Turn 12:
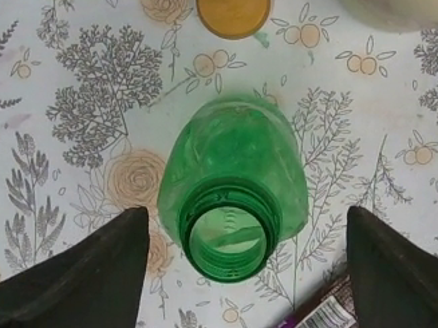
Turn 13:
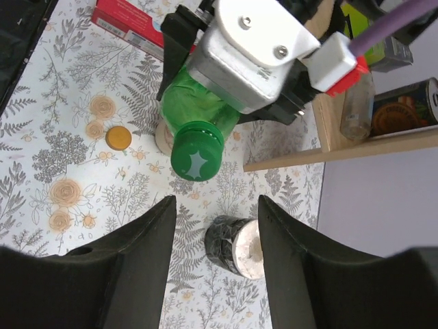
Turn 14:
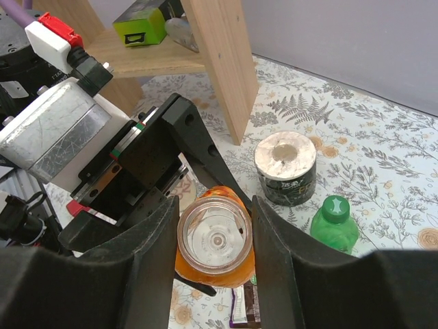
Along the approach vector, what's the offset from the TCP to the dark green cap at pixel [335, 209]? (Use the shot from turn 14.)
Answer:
3.1 inches
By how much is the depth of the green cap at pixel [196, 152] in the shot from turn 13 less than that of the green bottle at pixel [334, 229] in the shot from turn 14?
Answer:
6.9 inches
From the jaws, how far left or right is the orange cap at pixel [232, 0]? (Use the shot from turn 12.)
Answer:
left by 0.4 inches
